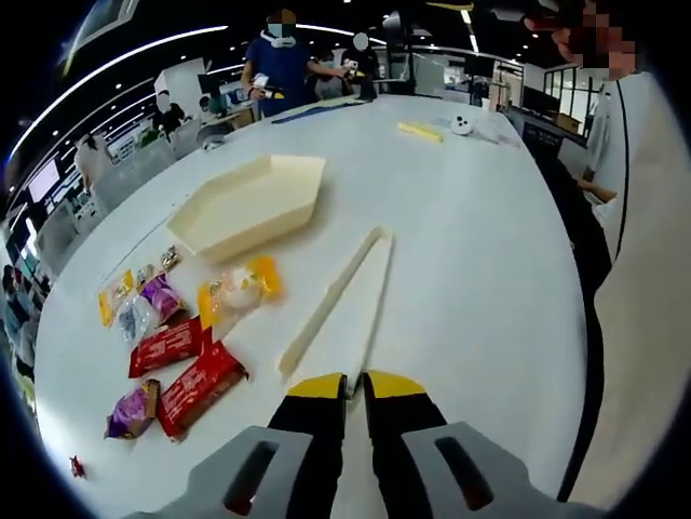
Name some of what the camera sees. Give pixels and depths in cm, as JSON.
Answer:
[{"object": "yellow packet", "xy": [238, 291], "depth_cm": 15.0}, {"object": "white table", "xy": [476, 269], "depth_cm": 16.7}, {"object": "cream hexagonal tray", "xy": [243, 205], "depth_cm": 26.3}]

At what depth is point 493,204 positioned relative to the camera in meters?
0.23

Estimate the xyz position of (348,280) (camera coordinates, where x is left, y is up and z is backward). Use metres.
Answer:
(0.002, -0.011, -0.173)

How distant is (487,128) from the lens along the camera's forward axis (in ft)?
1.86

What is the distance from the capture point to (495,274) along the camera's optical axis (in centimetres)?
16.2

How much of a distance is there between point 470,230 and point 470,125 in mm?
437

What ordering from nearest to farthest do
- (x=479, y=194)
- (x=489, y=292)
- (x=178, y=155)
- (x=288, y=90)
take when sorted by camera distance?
(x=489, y=292) < (x=479, y=194) < (x=288, y=90) < (x=178, y=155)

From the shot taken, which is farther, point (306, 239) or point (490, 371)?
point (306, 239)

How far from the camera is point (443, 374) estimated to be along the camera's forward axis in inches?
4.56

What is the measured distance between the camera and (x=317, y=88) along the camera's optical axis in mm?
1545

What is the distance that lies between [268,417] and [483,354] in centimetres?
13.6

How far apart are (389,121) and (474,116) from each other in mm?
534

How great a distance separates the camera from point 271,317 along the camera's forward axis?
154 millimetres

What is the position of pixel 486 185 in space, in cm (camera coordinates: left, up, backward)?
(-19.0, 11.4, -26.8)

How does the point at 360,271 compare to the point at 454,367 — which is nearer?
the point at 454,367

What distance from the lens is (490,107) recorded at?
1.02 metres

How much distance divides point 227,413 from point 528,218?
344 mm

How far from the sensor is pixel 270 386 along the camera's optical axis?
0.12m
